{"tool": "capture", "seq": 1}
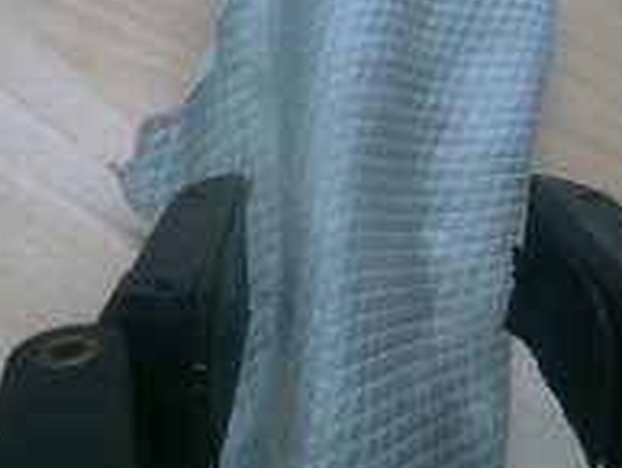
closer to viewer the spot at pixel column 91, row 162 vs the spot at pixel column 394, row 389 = The spot at pixel column 394, row 389
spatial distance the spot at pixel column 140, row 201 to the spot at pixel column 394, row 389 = 6 cm
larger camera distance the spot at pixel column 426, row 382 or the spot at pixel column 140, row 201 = The spot at pixel column 140, row 201
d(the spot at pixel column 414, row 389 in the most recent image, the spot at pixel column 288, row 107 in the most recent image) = 4 cm
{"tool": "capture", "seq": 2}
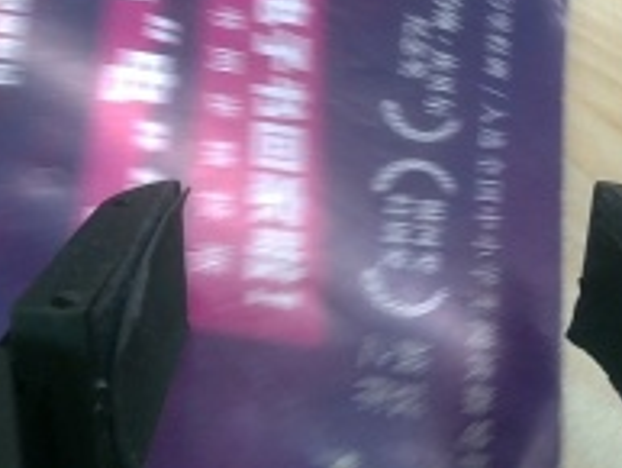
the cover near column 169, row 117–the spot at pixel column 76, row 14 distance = 3 cm
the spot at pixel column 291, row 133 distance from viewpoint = 13 cm
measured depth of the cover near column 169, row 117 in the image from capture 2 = 13 cm
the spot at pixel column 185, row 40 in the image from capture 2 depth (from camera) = 13 cm
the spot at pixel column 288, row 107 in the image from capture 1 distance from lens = 10 cm
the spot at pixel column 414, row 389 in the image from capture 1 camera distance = 9 cm
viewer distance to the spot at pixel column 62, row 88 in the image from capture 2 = 13 cm
